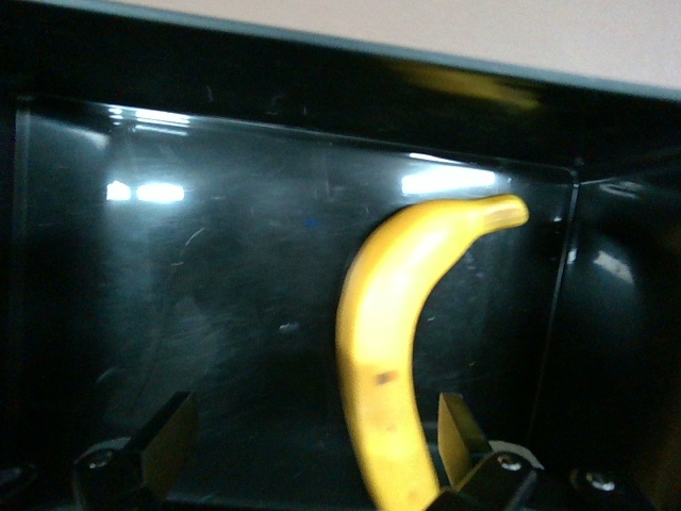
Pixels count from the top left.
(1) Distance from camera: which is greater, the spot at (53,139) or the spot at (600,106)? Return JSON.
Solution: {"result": "spot at (53,139)"}
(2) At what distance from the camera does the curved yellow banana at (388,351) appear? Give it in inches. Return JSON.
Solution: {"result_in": 7.6}
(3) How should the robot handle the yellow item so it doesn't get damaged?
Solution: It should grip it gently around the middle without squeezing hard.
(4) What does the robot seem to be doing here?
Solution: It seems to be reaching into a black bin to pick up a banana, or perhaps to have just put it down.
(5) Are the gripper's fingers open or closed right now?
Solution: The gripper is open, with a wide gap between its two fingers.
